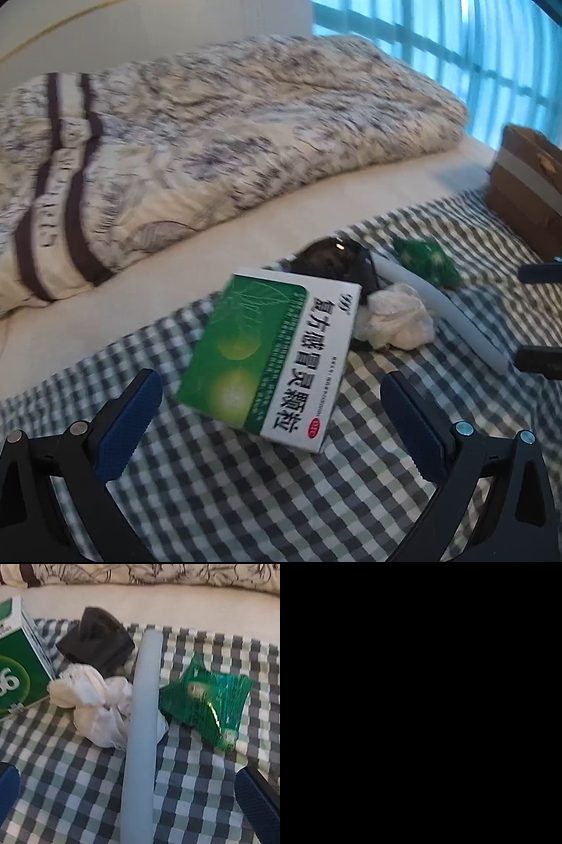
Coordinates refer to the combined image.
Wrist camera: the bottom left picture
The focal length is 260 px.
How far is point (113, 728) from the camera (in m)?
0.19
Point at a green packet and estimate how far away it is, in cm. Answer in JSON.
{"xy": [206, 699], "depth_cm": 18.3}
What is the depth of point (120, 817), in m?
0.15
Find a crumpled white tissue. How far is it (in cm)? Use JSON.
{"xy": [99, 703], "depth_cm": 19.3}
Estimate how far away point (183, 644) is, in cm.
25.6
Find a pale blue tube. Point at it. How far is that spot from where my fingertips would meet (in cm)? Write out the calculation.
Where the fingertips would meet: at (130, 762), depth: about 12.9 cm
Pale blue tube: at (141, 745), depth: about 17.2 cm
Ahead = object depth - fingertip depth = 17.2 - 12.9 = 4.3 cm
Right of the fingertips: about 0.8 cm
Down from the fingertips: about 0.0 cm
Total distance = sqrt(ahead^2 + right^2 + down^2) = sqrt(4.3^2 + 0.8^2 + 0.0^2) = 4.4 cm
